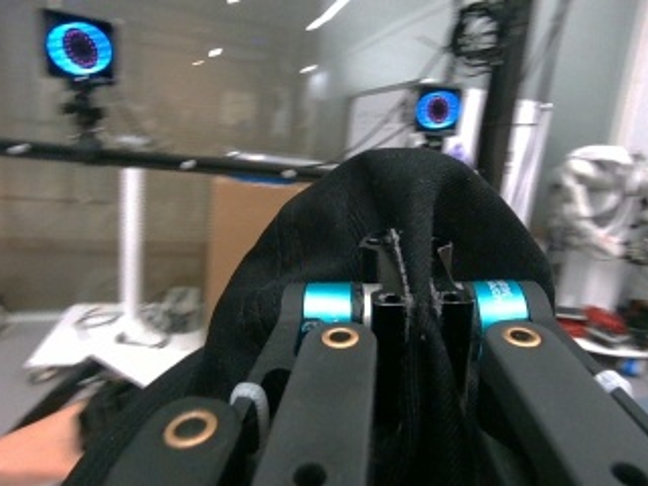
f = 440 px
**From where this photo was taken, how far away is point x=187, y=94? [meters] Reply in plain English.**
Somewhere near 2.07 m.

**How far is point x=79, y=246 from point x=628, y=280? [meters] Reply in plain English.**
That's roughly 3.33 m.

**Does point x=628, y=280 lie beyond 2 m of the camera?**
Yep.

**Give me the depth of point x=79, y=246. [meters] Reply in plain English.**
Maybe 2.31 m.

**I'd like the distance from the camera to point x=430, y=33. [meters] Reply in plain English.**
2.24 m.

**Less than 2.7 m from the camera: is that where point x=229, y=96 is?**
Yep.

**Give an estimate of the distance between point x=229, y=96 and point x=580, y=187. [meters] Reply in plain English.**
They're about 1.96 m apart.

